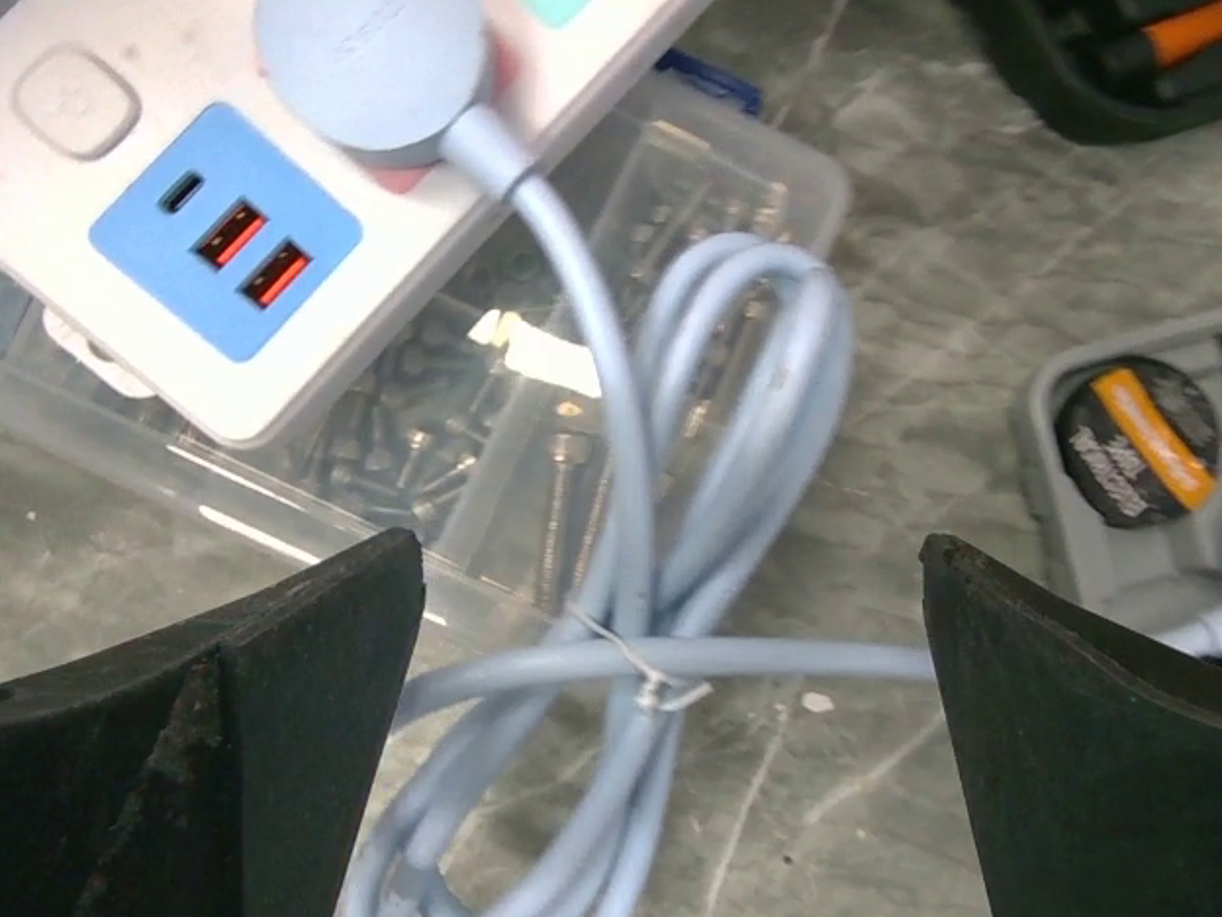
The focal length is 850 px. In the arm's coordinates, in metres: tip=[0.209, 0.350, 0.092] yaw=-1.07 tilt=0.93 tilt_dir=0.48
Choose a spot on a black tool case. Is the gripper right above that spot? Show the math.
Black tool case: pixel (1040, 16)
Spot straight below the gripper: (670, 541)
Gap right in the picture ≈ 0.091 m
Gap up in the picture ≈ 0.126 m
Picture right, in the arm's axes = (cos(yaw), sin(yaw)) = (cos(-1.07), sin(-1.07)) = (0.480, -0.877)
Picture up, in the arm's axes = (-sin(yaw), cos(yaw)) = (0.877, 0.480)
Move = gap right × picture right + gap up × picture up = 0.091 × (0.480, -0.877) + 0.126 × (0.877, 0.480) = (0.154, -0.019) m
New position = tip + move = (0.209, 0.350) + (0.154, -0.019) = (0.363, 0.331) m
Length of the move = √(0.154² + (-0.019)²) = 0.155 m
Lined up (within 0.02 m)? 0.155 ≥ 0.02, so no
